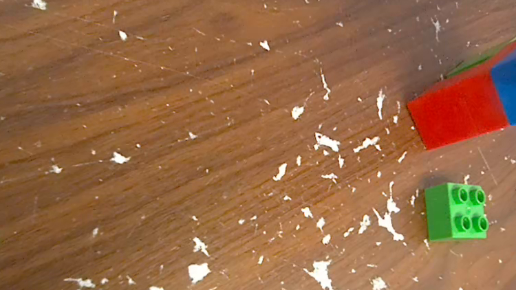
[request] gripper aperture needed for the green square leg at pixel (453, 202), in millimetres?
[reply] About 37 mm.
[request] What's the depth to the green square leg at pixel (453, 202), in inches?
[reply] About 11.1 in.
